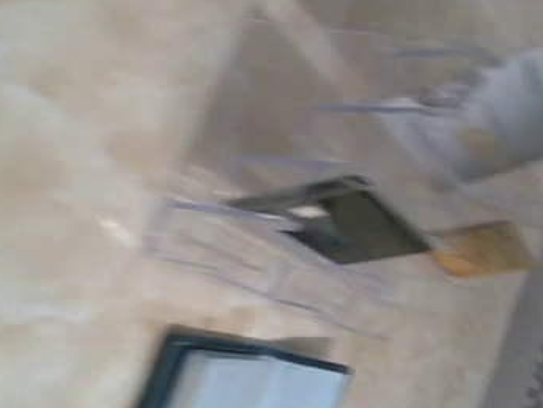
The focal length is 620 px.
**Question:** The spot at pixel (x=162, y=37) is how far from the camera?
A: 13.7 cm
B: 21.6 cm
**Answer:** B

**Question:** Depth estimate for the spot at pixel (x=499, y=84), please.
A: 20.5 cm
B: 77.9 cm
C: 40.0 cm
**Answer:** A

**Question:** Give me the depth of the spot at pixel (x=85, y=14).
A: 18.9 cm
B: 29.1 cm
C: 12.3 cm
**Answer:** A

**Question:** The spot at pixel (x=449, y=296) — depth?
A: 115.9 cm
B: 26.7 cm
C: 55.6 cm
D: 12.8 cm
**Answer:** C

**Question:** Need the camera-distance difference: the spot at pixel (x=200, y=204) minus the spot at pixel (x=7, y=388).
A: 5.1 cm
B: 11.1 cm
C: 7.5 cm
**Answer:** A

**Question:** Report the point-to-point distance between the spot at pixel (x=162, y=37) and the spot at pixel (x=85, y=14).
A: 2.3 cm
B: 3.3 cm
**Answer:** B

**Question:** Work out how far the spot at pixel (x=200, y=204) is from the spot at pixel (x=499, y=84).
A: 8.1 cm
B: 18.3 cm
C: 5.4 cm
D: 12.2 cm
**Answer:** D

**Question:** Quick check: how far is the spot at pixel (x=449, y=296) from the spot at pixel (x=466, y=336)?
A: 5.4 cm
B: 10.7 cm
C: 2.7 cm
**Answer:** B

